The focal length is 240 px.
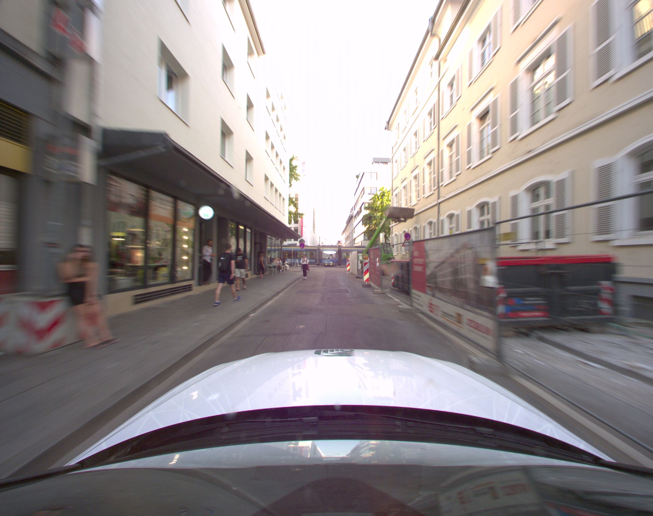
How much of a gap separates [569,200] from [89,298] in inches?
441

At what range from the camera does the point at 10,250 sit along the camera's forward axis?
3.74 m

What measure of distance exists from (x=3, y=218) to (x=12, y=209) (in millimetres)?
185

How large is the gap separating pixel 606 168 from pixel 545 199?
217 centimetres

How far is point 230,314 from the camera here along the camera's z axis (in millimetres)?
6079

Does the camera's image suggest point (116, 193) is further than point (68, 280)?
Yes

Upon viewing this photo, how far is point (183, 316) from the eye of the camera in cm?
568

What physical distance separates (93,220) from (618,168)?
1172cm

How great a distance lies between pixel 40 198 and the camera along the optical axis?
161 inches

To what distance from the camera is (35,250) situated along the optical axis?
4.01 meters

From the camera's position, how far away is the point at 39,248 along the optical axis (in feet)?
13.3

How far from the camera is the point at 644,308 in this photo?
5506mm

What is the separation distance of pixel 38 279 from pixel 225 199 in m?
6.12

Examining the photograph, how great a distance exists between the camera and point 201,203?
29.8ft

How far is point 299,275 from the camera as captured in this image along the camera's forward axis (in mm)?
18343

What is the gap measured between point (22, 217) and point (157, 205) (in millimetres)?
3025

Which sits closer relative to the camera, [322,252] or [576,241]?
[576,241]

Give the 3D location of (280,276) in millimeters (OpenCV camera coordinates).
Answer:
(-3513, 1354, 17094)

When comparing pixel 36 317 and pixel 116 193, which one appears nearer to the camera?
pixel 36 317

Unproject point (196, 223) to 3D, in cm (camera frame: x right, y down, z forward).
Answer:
(-487, -117, 882)

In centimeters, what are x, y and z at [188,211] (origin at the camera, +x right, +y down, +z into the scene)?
(-488, -153, 835)

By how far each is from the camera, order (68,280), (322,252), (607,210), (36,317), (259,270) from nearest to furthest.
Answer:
(36,317), (68,280), (607,210), (259,270), (322,252)

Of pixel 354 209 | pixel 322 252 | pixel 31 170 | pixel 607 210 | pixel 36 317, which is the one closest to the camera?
pixel 36 317
